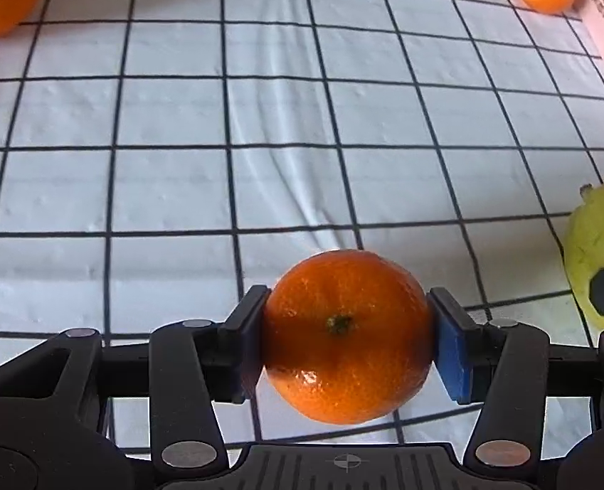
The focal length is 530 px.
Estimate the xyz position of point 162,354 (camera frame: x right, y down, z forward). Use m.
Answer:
(-0.025, 0.020, 0.092)

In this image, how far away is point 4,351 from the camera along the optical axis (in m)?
0.160

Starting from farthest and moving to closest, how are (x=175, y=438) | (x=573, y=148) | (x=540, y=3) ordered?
(x=540, y=3) > (x=573, y=148) > (x=175, y=438)

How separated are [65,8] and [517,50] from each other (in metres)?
0.257

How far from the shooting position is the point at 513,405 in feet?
0.242

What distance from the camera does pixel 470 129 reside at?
24.4 centimetres

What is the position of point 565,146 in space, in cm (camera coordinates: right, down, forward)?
(13.9, -4.9, 25.3)

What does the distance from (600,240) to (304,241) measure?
113mm

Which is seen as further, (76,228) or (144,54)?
(144,54)

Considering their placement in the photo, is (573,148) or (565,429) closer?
(565,429)

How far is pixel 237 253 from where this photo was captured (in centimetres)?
19.4

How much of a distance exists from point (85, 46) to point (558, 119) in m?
0.249

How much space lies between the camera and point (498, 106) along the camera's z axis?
257 mm

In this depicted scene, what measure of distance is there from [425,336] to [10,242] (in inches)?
5.84

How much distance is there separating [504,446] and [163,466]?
4.4cm

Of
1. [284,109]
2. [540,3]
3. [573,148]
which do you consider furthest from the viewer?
[540,3]

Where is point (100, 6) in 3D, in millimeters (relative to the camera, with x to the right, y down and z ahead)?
(-105, -117, 237)

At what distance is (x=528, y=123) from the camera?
0.839 ft

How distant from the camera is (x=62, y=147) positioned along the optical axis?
0.199 metres

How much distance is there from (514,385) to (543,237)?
0.536 feet

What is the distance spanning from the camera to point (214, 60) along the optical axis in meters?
0.234

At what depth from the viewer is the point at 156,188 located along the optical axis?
0.200 metres

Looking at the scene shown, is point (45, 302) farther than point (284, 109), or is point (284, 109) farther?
point (284, 109)
